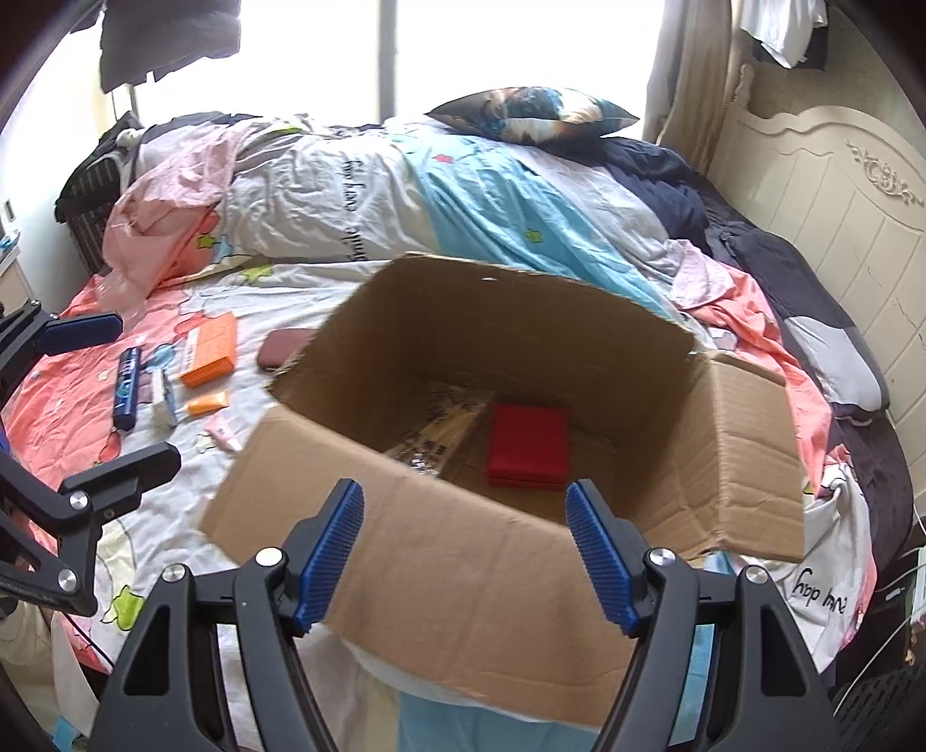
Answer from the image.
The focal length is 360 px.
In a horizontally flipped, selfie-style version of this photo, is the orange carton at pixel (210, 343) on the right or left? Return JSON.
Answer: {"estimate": "right"}
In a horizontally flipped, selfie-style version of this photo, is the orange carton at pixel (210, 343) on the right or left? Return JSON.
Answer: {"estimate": "right"}
